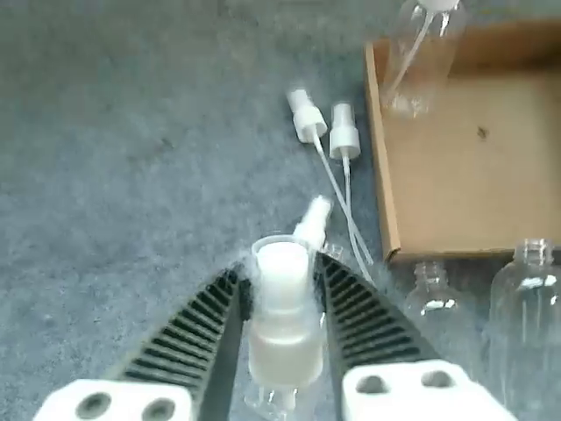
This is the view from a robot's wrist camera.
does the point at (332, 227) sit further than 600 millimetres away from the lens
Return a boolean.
False
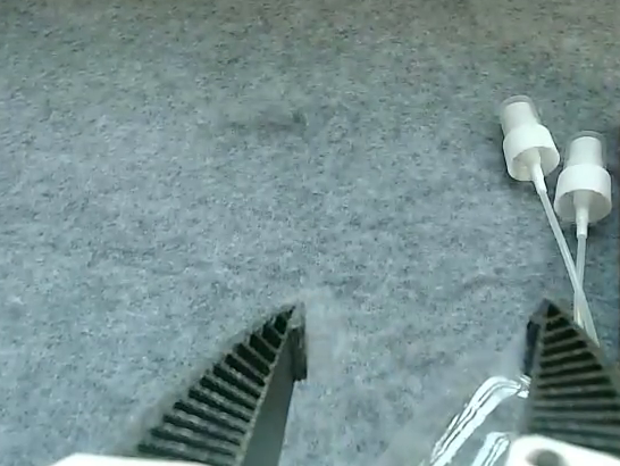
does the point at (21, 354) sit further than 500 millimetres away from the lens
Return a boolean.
False
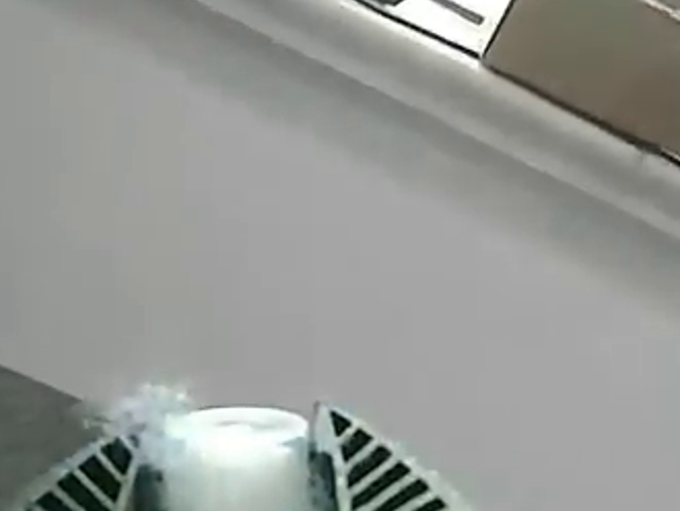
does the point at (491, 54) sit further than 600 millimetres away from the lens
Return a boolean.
False
